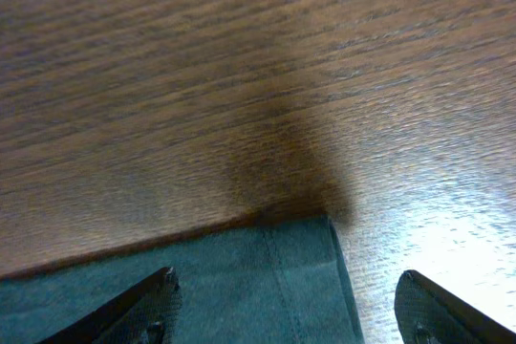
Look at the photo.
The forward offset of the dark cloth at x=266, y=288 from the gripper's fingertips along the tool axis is 0.019 m.
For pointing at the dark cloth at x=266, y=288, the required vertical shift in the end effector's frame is down.
